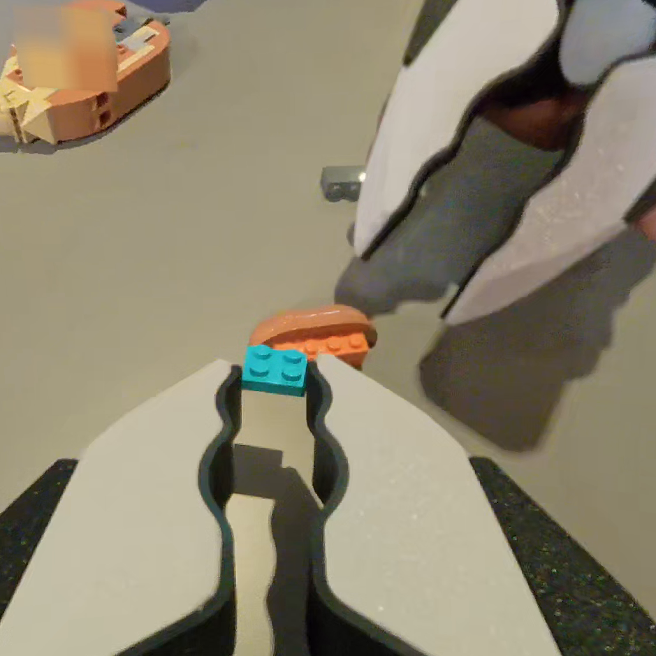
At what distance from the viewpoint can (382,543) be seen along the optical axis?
0.076 meters

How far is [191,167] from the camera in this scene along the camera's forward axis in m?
0.242

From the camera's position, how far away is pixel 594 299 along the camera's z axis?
0.811 feet

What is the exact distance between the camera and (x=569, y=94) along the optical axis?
21.3 cm

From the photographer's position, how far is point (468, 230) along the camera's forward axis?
0.255 meters

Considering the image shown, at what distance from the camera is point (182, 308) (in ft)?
0.655

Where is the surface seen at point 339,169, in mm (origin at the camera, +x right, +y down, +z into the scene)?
(3, -63, 251)

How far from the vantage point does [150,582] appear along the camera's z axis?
0.067m

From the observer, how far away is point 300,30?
1.037 feet

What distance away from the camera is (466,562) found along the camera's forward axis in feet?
0.244

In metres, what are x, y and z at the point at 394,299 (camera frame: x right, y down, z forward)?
(0.024, -0.008, 0.224)
